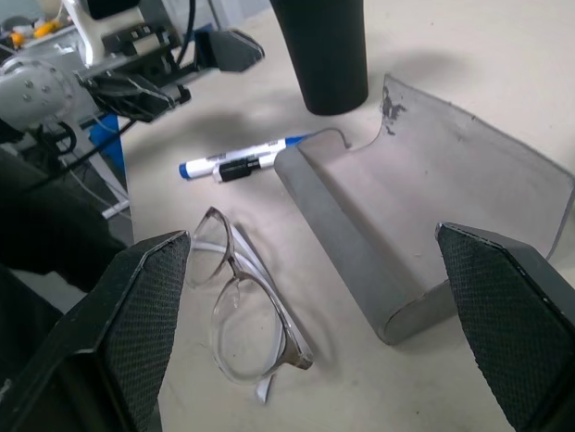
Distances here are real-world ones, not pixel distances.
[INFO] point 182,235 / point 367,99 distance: 0.278 m
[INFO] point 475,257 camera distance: 0.083 m
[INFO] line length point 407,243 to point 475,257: 0.122 m
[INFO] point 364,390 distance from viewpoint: 0.157 m
